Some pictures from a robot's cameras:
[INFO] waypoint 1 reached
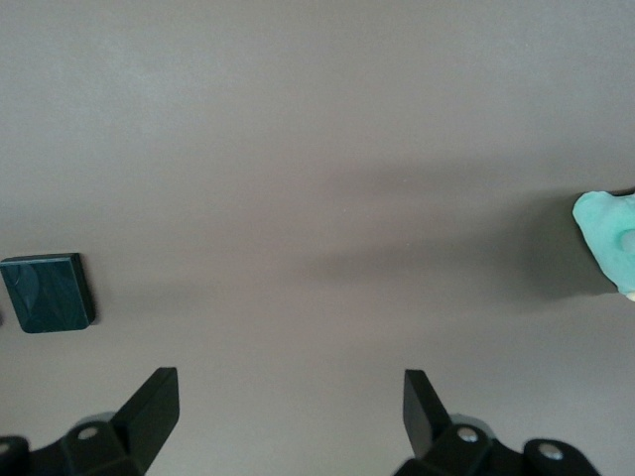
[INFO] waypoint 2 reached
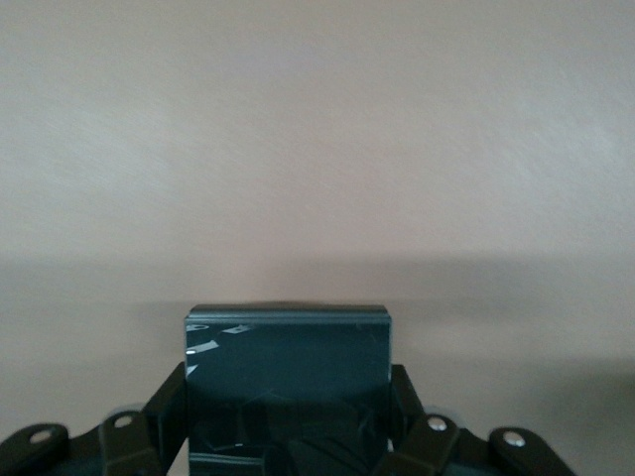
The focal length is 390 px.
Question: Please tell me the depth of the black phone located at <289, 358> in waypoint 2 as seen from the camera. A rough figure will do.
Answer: It's about 14 centimetres away.

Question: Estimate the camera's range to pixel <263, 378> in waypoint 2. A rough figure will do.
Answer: The camera is 13 centimetres from pixel <263, 378> in waypoint 2.

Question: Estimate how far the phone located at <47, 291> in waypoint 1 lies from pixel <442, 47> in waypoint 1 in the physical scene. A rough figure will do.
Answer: Straight line: 47 centimetres.

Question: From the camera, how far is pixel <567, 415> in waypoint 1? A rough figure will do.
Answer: Depth: 50 centimetres.

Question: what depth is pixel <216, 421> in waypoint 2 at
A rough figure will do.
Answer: It's about 13 centimetres away.

